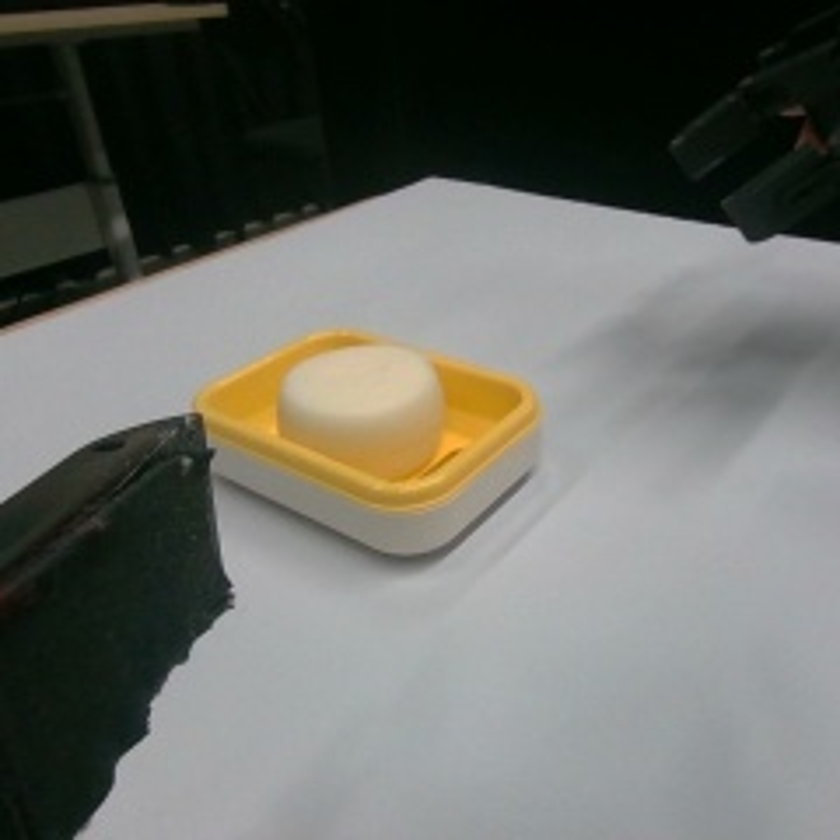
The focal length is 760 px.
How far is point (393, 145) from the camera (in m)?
1.28
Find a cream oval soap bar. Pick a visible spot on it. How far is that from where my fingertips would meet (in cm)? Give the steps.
Where the fingertips would meet: at (583, 470), depth ≈ 11.4 cm
Cream oval soap bar: at (362, 400), depth ≈ 29.0 cm
Ahead = object depth − fingertip depth = 29.0 − 11.4 = 17.6 cm
Right of the fingertips ≈ -6.9 cm
Down from the fingertips ≈ -1.5 cm
Distance = √(ahead² + right² + down²) = √(17.6² + (-6.9)² + (-1.5)²) = 19.0 cm
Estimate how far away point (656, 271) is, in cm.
53.3
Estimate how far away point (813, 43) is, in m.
0.35
